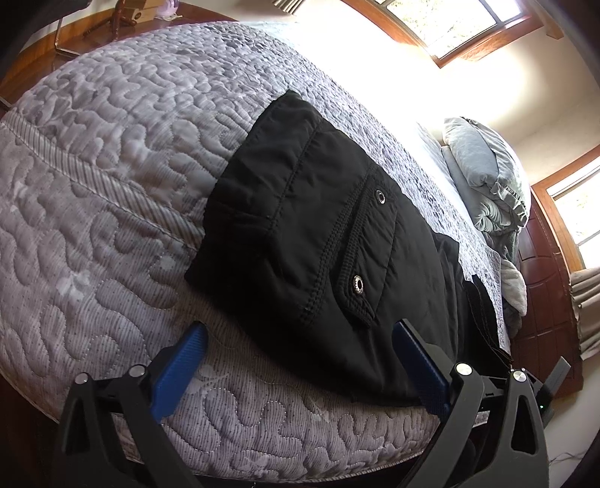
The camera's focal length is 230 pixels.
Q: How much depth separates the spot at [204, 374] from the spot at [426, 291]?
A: about 96 millimetres
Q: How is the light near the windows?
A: Very bright, partly overexposed
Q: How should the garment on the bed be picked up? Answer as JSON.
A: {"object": "garment", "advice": "Pinch a fold of the fabric, avoid the metal snaps, and lift slowly."}
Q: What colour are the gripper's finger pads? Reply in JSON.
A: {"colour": "blue"}
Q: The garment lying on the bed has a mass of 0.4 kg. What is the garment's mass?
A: The garment's mass is 0.4 kg.
